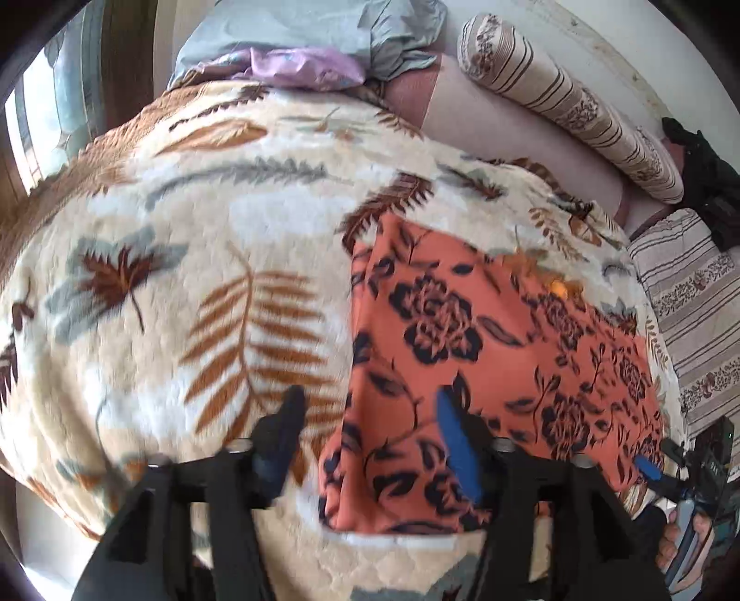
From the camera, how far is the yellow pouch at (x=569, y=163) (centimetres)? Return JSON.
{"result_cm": null}
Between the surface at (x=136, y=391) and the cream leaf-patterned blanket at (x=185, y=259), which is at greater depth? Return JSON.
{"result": "cream leaf-patterned blanket at (x=185, y=259)"}
